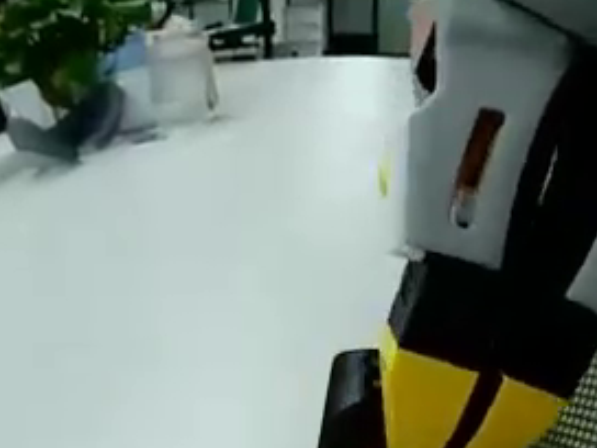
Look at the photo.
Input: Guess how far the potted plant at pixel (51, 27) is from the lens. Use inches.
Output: 20.7 in.
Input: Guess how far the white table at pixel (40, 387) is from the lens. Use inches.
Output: 7.5 in.
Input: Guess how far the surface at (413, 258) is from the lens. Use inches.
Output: 3.9 in.
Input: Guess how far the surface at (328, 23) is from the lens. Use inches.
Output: 228.1 in.
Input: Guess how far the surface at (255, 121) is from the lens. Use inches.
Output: 24.4 in.
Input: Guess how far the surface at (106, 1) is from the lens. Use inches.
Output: 21.9 in.
